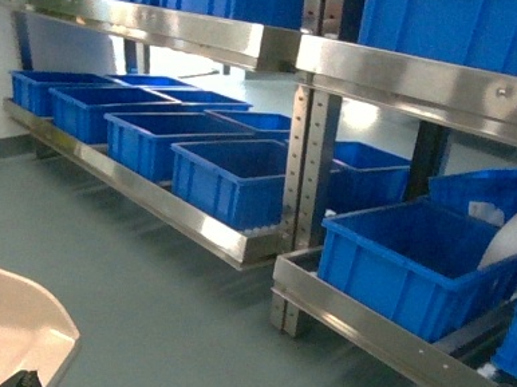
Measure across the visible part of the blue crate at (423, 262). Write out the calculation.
Real span ≈ 43.2 cm
Edge pixels: (344, 216), (496, 305)
Span in pixels = sqrt((496 - 344)^2 + (305 - 216)^2) = 176 px
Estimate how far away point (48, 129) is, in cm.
247.7
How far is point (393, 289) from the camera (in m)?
1.20
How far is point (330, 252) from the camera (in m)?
1.33
